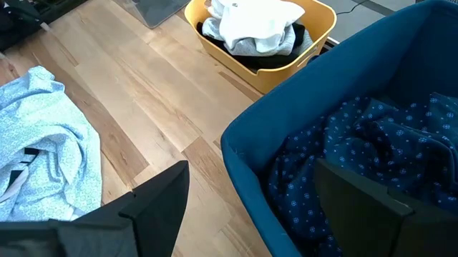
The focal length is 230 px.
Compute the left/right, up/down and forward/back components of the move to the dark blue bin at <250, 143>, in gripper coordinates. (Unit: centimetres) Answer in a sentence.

In the end effector's own frame, reaching the dark blue bin at <250, 143> takes a move of 0.6 centimetres to the right, 3.9 centimetres down and 11.6 centimetres forward.

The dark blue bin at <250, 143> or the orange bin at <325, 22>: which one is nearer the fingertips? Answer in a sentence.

Between the dark blue bin at <250, 143> and the orange bin at <325, 22>, the closer to the fingers is the dark blue bin.

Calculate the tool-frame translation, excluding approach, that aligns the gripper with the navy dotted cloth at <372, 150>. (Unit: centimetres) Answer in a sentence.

To line the gripper up with the navy dotted cloth at <372, 150> in its own frame, it should move 11.8 centimetres to the right and 3.8 centimetres down.

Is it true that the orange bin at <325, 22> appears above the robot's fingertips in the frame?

Yes.

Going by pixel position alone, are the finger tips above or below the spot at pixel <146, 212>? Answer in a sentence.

The finger tips appear above the spot at pixel <146, 212> in the picture.

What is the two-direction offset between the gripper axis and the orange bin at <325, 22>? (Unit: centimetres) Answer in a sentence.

To center the orange bin at <325, 22> on the tool axis, the gripper moves 12.0 centimetres to the right and 8.4 centimetres up.

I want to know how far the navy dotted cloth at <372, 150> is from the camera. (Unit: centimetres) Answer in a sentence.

The camera is separated from the navy dotted cloth at <372, 150> by 21.5 centimetres.

